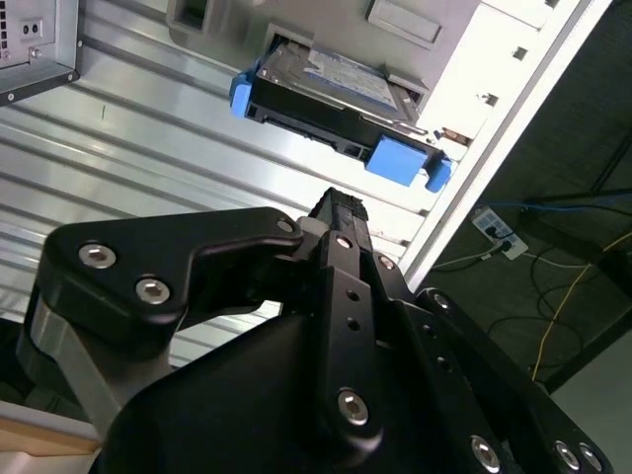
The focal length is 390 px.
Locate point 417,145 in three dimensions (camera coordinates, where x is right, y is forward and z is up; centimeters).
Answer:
(5.2, 19.9, 4.5)

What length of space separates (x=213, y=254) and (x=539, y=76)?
0.343 meters

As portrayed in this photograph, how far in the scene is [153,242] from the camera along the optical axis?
8.4 centimetres

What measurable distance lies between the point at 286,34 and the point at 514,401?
0.866 feet

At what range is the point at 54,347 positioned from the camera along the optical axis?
0.247 ft

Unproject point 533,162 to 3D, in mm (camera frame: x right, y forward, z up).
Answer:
(685, 1213, 224)

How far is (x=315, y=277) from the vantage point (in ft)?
0.349

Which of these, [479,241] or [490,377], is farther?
[479,241]

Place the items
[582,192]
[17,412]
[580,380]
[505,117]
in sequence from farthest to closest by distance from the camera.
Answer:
[580,380], [582,192], [17,412], [505,117]

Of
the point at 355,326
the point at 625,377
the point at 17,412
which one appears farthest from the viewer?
the point at 625,377

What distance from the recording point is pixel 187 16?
28.2cm

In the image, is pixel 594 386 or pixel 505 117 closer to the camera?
pixel 505 117

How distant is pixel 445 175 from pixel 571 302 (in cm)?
163.2

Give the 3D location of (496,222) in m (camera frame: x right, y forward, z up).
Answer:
(0.616, 1.322, 0.039)

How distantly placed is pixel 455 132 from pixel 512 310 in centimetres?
141.1

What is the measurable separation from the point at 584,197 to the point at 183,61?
4.074ft

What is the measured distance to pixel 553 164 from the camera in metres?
1.214

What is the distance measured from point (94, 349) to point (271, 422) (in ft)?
0.112

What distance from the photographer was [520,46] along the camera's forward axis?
31.3 cm

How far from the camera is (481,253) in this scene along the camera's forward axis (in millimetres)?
1404

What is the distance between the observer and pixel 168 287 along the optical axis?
0.075m

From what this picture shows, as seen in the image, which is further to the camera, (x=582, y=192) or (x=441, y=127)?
(x=582, y=192)

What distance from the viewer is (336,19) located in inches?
11.81
